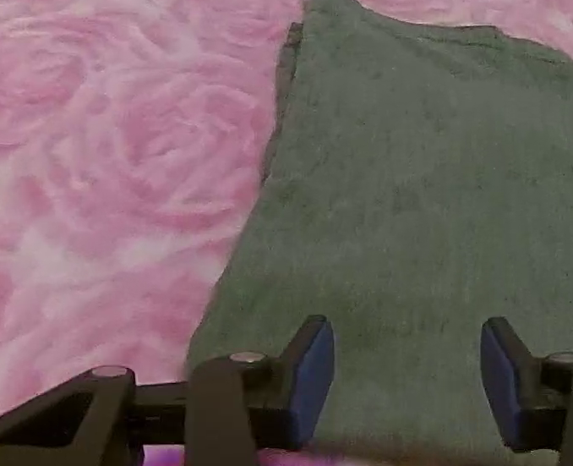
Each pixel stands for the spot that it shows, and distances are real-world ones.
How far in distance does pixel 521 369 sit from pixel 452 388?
0.13 metres

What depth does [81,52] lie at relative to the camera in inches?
12.70

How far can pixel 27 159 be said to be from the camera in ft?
0.89

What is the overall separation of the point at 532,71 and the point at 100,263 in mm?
286

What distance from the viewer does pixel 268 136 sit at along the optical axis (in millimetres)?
306

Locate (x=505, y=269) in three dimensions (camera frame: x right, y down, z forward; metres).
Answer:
(0.094, 0.016, 0.261)

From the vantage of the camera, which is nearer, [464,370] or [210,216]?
[464,370]

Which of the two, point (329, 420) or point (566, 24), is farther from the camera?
point (566, 24)

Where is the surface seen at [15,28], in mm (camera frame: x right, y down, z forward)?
(-160, -111, 327)

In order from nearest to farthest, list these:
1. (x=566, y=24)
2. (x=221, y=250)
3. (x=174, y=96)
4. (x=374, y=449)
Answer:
(x=374, y=449)
(x=221, y=250)
(x=174, y=96)
(x=566, y=24)

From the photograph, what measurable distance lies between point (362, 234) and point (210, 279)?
0.06 metres

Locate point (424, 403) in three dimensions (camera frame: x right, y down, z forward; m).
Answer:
(0.048, 0.063, 0.220)

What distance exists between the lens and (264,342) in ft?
0.72

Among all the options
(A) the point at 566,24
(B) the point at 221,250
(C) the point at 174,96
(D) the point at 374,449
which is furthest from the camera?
(A) the point at 566,24

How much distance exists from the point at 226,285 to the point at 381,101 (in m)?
0.14

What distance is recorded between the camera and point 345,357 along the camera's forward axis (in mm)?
226

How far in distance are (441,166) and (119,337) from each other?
0.553 feet

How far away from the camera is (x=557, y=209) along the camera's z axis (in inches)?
11.64

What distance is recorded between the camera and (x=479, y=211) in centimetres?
28.1

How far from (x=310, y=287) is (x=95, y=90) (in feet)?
0.52

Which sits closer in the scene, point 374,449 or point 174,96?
point 374,449

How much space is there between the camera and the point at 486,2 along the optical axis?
45.0 cm

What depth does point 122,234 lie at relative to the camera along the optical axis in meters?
0.26
